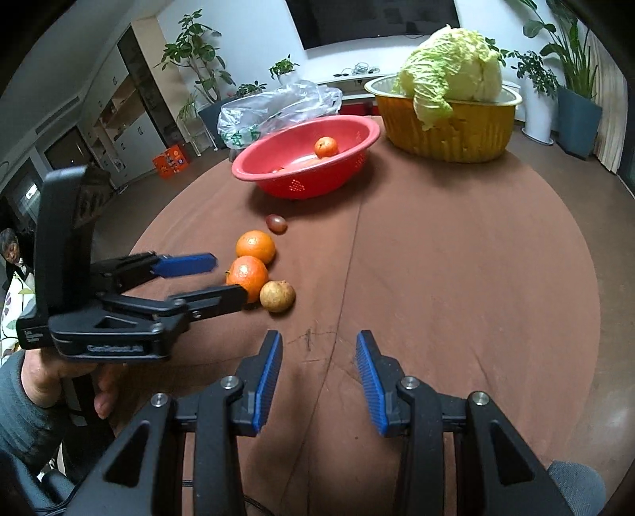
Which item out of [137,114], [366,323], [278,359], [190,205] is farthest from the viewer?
[137,114]

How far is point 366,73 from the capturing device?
1.463 m

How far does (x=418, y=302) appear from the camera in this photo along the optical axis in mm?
165

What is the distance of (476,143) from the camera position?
9.17 inches

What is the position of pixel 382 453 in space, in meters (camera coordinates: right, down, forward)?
(0.037, 0.101, 0.109)

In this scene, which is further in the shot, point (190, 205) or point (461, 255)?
point (190, 205)

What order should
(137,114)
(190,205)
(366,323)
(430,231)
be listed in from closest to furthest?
(366,323), (430,231), (190,205), (137,114)

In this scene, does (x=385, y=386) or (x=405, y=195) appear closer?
(x=385, y=386)

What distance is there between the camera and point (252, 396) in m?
0.074

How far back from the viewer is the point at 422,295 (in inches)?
6.60

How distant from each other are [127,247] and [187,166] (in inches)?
52.83

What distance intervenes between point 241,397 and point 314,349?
0.307ft

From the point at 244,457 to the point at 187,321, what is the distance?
97mm

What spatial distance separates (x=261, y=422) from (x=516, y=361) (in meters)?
0.157

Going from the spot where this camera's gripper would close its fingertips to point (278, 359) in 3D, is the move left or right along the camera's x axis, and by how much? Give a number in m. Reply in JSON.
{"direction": "left", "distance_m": 0.020}

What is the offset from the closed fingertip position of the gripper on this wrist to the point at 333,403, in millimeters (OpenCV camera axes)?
(8, 43, 7)

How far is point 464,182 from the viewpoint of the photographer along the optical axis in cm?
23.9

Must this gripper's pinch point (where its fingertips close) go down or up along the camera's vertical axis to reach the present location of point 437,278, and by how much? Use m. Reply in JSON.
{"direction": "up", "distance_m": 0.035}

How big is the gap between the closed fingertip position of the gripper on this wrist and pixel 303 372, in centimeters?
3.9

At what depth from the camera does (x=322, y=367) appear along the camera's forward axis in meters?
0.153

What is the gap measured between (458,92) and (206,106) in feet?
9.160

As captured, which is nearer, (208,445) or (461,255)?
(208,445)

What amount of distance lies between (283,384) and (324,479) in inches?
2.77

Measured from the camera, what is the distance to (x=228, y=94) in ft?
6.086

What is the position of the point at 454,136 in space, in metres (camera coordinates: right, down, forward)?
(0.173, -0.176, 0.236)

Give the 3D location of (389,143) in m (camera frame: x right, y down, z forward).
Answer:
(0.116, -0.216, 0.341)

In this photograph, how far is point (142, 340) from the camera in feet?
0.316
